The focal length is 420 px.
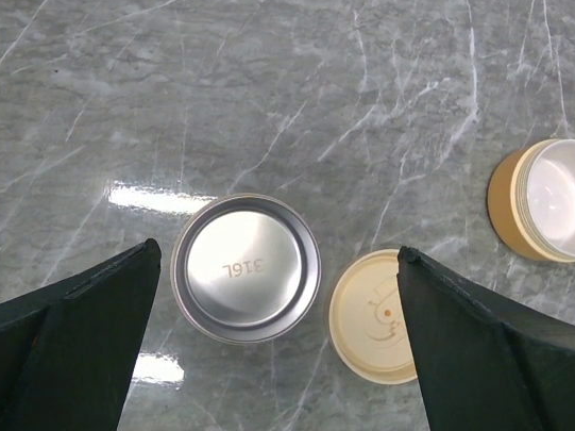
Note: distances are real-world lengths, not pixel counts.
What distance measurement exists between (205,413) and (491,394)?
1.050ft

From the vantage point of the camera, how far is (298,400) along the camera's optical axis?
366 mm

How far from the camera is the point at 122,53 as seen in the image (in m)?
0.362

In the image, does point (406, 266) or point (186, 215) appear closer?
point (406, 266)

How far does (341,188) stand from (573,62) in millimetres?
315

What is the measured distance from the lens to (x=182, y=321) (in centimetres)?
35.3

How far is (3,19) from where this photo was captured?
345 millimetres

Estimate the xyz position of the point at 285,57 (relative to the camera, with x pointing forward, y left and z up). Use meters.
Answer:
(0.389, 0.002, 0.149)

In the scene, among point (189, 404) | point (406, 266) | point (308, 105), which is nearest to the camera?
point (406, 266)

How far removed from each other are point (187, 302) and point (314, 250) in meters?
0.104

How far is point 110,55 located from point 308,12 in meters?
0.189

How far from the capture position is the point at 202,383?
0.352 metres

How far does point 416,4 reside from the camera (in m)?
0.421

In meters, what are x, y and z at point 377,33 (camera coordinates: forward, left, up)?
(0.410, -0.091, 0.183)

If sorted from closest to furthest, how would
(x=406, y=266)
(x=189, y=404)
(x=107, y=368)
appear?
1. (x=107, y=368)
2. (x=406, y=266)
3. (x=189, y=404)

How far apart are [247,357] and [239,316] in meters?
0.040

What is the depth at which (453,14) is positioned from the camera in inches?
16.88

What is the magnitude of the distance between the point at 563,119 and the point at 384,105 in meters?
0.212

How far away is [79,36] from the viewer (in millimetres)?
356

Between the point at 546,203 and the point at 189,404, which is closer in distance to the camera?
the point at 189,404

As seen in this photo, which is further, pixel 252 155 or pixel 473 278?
pixel 473 278

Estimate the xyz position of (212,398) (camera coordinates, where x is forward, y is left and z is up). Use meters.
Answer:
(0.353, 0.063, -0.153)

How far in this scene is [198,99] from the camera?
37.1 centimetres
